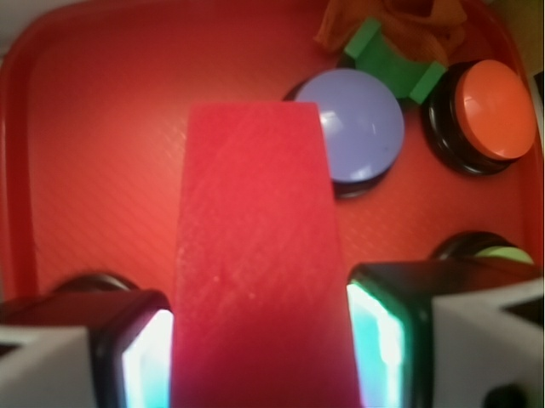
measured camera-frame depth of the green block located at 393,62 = 18.7 cm
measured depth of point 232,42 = 19.8 cm
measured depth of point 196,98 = 19.7 cm
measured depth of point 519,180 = 20.4 cm
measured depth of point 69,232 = 18.9 cm
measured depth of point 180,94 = 19.6 cm
